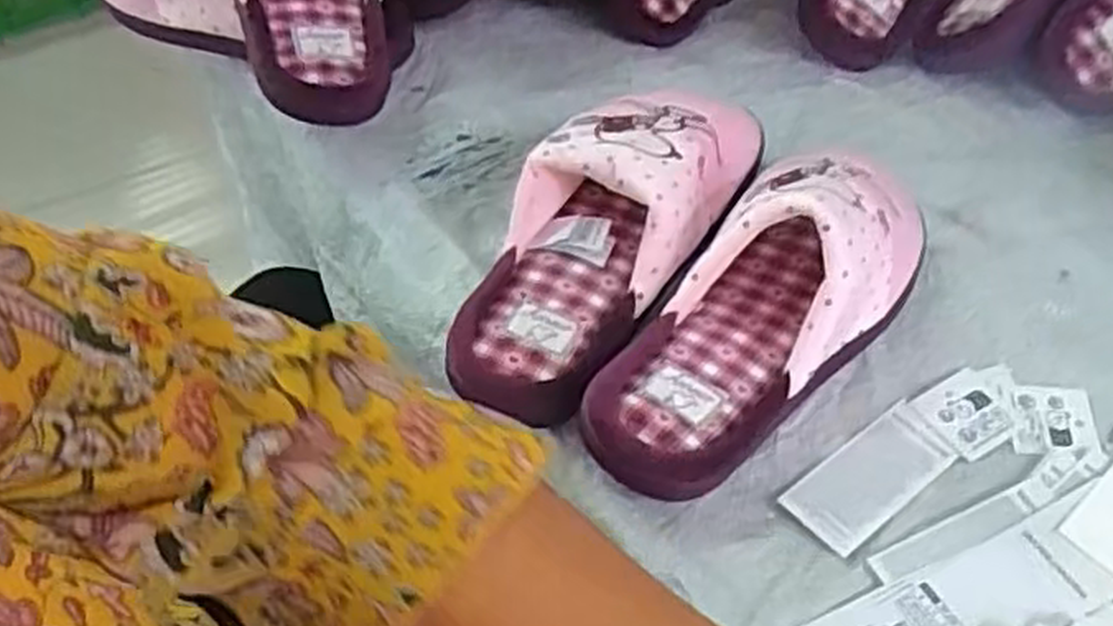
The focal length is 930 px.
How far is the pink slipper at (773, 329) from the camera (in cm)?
44.0
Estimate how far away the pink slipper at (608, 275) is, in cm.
47.7
